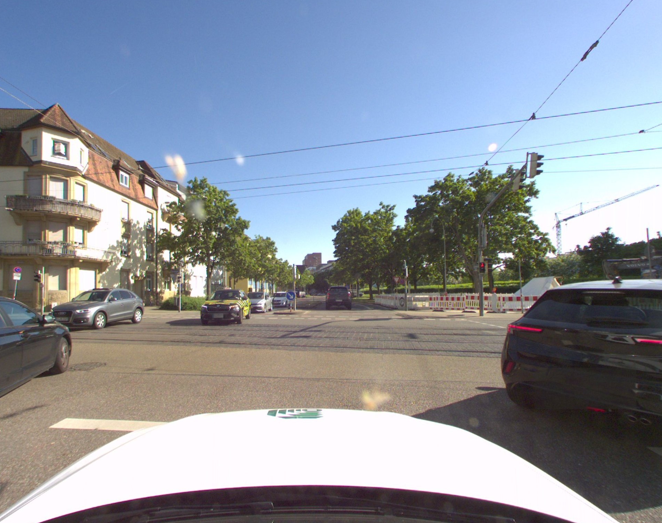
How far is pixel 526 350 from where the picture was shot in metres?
3.77

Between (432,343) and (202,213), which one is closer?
(432,343)

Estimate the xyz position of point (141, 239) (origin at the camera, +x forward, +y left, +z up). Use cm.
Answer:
(3388, 2046, 233)

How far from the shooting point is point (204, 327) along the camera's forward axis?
40.9 feet

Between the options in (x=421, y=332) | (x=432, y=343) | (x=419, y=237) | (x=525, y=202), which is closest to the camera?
(x=432, y=343)

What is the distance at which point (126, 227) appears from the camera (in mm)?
31619

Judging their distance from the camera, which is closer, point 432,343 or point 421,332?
point 432,343

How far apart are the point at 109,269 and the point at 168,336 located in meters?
24.5

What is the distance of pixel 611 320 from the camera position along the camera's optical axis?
131 inches

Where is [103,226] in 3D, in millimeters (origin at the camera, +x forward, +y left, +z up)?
(28059, 20527, 3112)

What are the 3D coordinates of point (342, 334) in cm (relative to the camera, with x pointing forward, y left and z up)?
(1040, -28, -224)

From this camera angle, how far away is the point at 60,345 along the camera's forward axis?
17.2 feet

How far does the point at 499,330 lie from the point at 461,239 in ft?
129

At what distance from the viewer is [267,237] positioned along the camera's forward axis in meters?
57.3

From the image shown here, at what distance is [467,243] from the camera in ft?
118

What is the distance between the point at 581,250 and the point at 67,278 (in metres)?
47.6

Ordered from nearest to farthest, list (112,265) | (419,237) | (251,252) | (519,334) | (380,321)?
(519,334), (380,321), (112,265), (419,237), (251,252)

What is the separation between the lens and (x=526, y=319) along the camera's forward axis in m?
3.87

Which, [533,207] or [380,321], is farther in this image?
[533,207]

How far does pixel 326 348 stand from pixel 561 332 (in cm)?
505

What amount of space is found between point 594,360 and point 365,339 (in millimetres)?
6530

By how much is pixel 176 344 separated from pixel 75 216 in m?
23.0

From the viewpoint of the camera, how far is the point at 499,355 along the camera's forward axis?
12.9ft
